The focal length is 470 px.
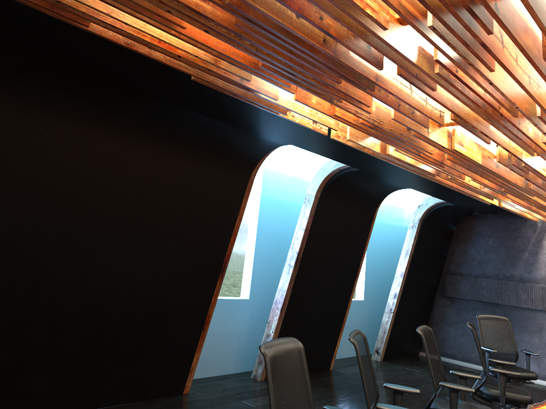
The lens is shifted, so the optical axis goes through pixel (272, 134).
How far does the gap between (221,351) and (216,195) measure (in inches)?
108

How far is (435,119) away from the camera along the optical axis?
3.67 metres

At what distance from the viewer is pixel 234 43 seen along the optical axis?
2723mm

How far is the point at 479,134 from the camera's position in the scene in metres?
3.94

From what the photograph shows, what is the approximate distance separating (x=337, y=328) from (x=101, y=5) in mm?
6846

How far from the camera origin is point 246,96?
363cm

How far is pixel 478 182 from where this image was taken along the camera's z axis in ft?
19.4

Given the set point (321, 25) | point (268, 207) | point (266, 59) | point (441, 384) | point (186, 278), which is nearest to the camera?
point (321, 25)

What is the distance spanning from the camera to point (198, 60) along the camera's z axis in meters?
3.05

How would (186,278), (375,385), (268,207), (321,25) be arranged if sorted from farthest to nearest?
(268,207) > (186,278) > (375,385) > (321,25)

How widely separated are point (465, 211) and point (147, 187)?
7.23 metres

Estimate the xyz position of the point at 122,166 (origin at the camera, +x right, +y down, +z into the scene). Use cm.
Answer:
(-149, 32, 466)

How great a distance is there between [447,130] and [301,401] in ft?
8.98

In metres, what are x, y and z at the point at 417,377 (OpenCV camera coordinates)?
(2.45, 4.13, 7.93)

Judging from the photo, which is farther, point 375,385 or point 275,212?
point 275,212

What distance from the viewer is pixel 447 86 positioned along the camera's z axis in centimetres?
300

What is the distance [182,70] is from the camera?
3.20 m

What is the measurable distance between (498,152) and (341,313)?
4277 mm

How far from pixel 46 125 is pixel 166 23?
2.16m

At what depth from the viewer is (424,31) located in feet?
7.68

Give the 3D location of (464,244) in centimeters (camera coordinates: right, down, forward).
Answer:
(411, 237, 1003)

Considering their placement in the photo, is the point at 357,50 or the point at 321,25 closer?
the point at 321,25
